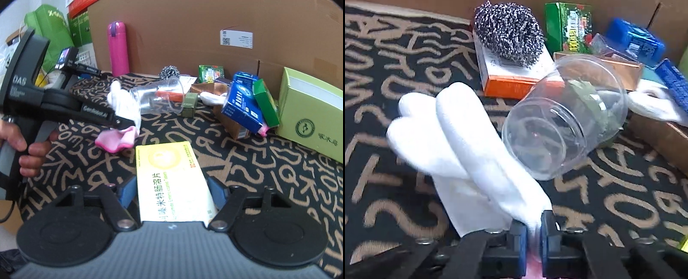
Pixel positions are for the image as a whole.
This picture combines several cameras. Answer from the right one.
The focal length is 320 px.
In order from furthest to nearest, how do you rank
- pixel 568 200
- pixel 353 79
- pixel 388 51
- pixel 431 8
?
pixel 431 8 > pixel 388 51 > pixel 353 79 > pixel 568 200

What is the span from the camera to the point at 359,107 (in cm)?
20.6

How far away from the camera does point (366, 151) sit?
0.598ft

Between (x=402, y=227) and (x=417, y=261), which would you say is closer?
(x=417, y=261)

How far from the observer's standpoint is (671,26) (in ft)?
1.20

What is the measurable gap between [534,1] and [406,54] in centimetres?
16.8

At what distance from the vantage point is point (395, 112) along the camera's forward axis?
0.698 ft

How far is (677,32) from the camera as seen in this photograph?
1.215 feet

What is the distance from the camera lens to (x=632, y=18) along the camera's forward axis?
1.186 feet

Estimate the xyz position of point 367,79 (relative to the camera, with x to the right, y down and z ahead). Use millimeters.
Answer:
(-118, -47, 229)

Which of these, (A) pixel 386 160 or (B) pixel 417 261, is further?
(A) pixel 386 160

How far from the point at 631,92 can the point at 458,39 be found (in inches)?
6.91

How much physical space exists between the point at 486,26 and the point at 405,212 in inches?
6.38

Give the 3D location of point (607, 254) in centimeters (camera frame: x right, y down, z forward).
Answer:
(2.6, 3.3, 8.4)

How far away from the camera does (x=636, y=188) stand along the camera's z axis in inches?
8.74

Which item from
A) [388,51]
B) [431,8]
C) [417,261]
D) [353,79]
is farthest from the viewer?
[431,8]

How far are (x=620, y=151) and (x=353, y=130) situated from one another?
0.657ft

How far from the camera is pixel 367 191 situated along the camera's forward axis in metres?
0.16

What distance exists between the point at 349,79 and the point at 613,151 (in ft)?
0.71

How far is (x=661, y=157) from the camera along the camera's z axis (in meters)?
0.26

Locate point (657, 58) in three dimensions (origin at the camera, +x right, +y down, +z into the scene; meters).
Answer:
(0.165, -0.095, 0.341)

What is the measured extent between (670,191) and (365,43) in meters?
0.30

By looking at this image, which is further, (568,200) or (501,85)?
(501,85)
